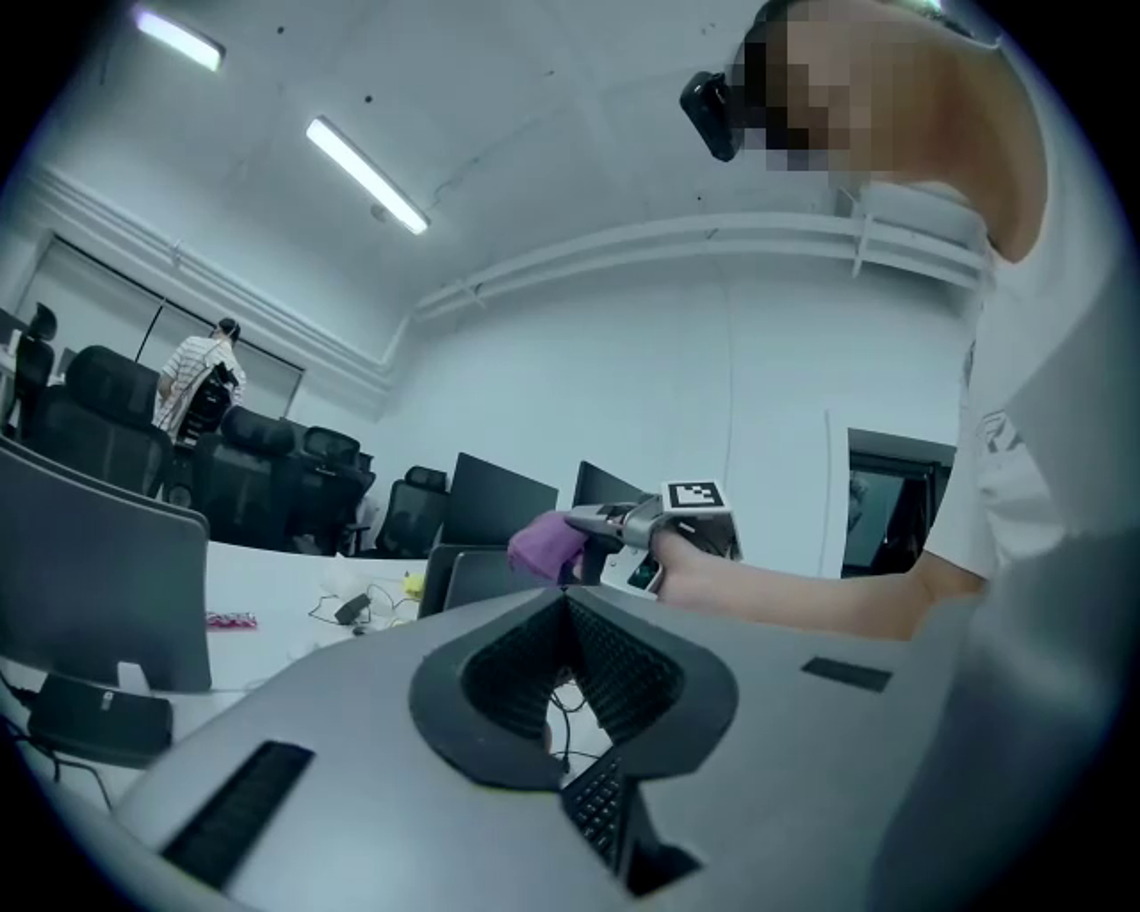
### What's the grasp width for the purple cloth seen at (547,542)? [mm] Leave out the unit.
69

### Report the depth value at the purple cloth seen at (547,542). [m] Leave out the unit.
0.33

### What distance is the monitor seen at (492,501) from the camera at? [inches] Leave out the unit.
30

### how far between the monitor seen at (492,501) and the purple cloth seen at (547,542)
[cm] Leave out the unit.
47

